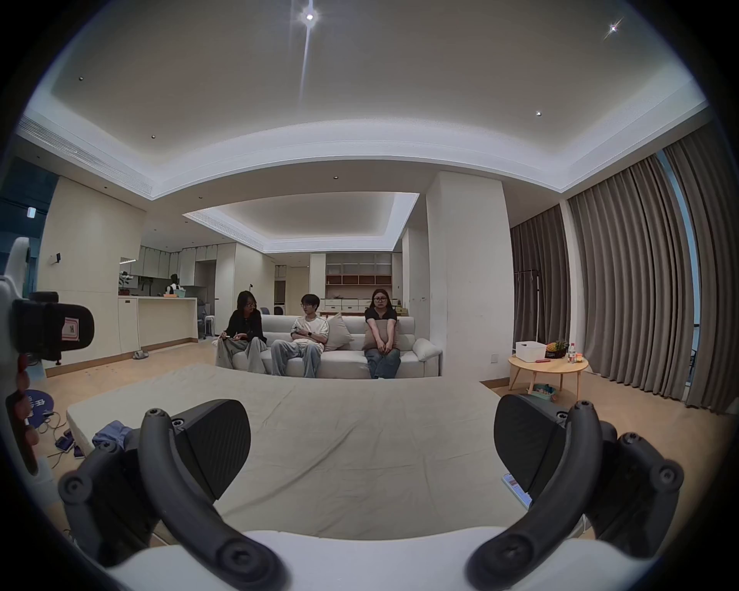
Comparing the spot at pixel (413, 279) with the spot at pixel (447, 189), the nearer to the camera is the spot at pixel (447, 189).
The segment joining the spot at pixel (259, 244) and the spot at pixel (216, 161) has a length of three hundred ninety-four centimetres.
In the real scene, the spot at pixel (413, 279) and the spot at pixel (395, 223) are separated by one hundred thirty-one centimetres, point to point.
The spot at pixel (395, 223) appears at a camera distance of four hundred forty-eight centimetres.
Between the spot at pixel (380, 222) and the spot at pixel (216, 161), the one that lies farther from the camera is the spot at pixel (380, 222).
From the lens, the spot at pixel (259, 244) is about five hundred sixty-five centimetres away.
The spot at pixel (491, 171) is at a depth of one hundred ninety-three centimetres.
